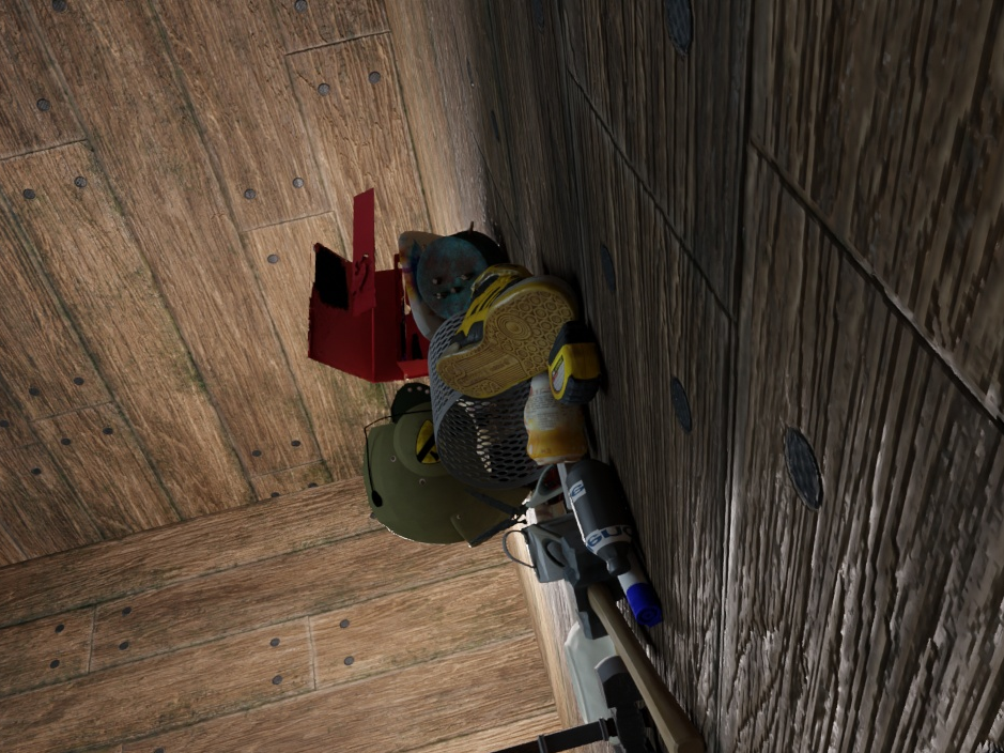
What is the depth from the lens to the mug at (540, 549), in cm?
116.6
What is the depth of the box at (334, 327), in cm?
155.0
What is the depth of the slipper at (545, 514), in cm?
143.5
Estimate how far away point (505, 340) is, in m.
0.94
